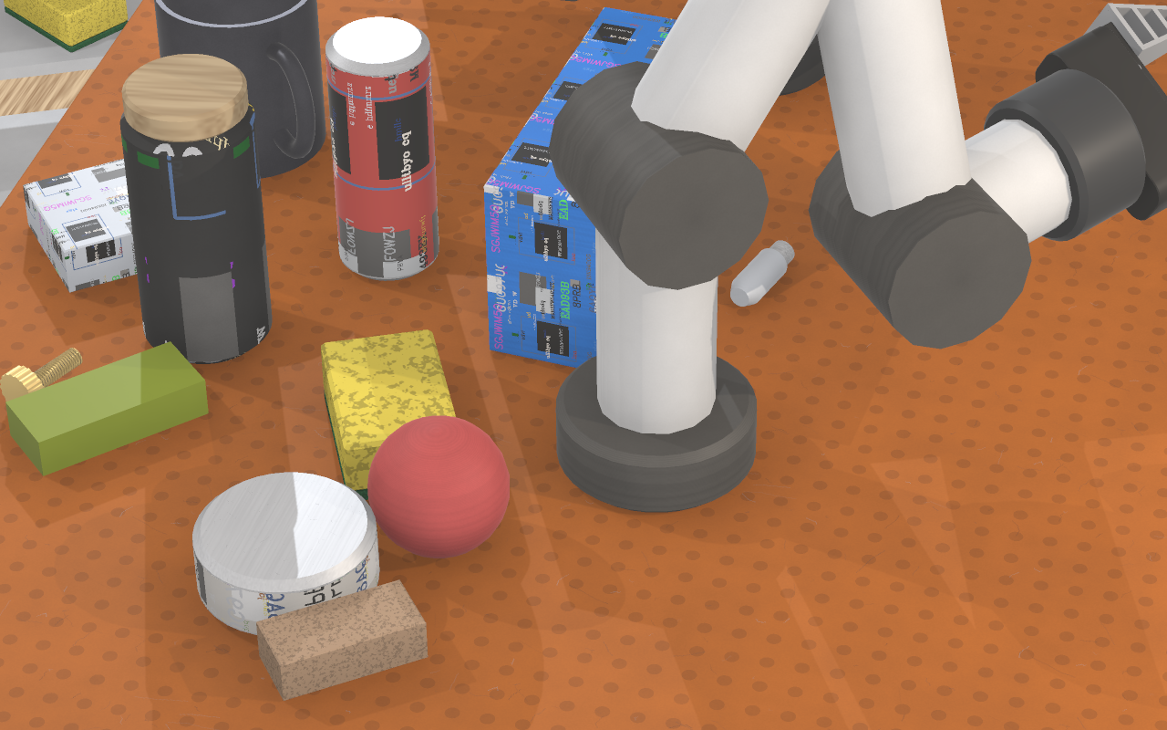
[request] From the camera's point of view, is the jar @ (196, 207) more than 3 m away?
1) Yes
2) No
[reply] 2
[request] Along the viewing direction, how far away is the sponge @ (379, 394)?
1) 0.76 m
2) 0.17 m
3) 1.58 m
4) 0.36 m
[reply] 3
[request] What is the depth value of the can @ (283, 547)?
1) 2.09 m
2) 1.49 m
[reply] 2
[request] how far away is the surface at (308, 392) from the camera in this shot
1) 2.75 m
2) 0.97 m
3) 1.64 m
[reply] 3
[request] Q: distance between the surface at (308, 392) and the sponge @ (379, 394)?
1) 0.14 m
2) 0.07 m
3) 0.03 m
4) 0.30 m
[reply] 2
